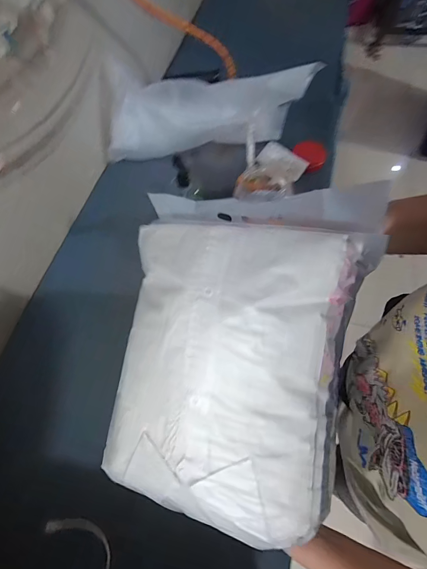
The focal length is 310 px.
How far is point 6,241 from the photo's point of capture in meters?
0.61

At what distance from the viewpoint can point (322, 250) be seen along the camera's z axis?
0.30m

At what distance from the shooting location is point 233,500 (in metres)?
0.31

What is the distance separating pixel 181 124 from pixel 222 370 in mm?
654

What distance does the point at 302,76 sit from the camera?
0.85 metres

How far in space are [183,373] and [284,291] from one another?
128 millimetres

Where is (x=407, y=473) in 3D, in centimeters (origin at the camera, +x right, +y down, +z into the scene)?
(15.8, 15.4, 25.4)

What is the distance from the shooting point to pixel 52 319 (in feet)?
2.38

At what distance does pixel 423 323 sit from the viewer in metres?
0.28

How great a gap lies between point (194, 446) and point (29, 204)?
60.8 centimetres

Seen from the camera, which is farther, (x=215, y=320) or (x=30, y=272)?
(x=30, y=272)

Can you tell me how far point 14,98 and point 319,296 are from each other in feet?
2.01

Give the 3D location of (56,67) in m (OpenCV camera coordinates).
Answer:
(-0.323, -0.447, 0.643)

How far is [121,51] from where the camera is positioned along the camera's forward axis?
0.81 meters

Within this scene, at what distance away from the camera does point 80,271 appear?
2.442 ft

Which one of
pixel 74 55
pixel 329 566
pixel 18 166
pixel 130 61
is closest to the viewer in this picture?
pixel 329 566

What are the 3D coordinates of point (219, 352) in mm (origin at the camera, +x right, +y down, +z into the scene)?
(5, 66, 301)

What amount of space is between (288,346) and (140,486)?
232mm

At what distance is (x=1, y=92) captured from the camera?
1.700 ft

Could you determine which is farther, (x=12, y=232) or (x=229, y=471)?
(x=12, y=232)

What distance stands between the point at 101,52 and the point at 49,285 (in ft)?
1.86

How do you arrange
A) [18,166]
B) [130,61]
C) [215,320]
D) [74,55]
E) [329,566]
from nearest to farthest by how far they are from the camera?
1. [215,320]
2. [329,566]
3. [18,166]
4. [74,55]
5. [130,61]

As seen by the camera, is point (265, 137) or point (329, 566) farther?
point (265, 137)
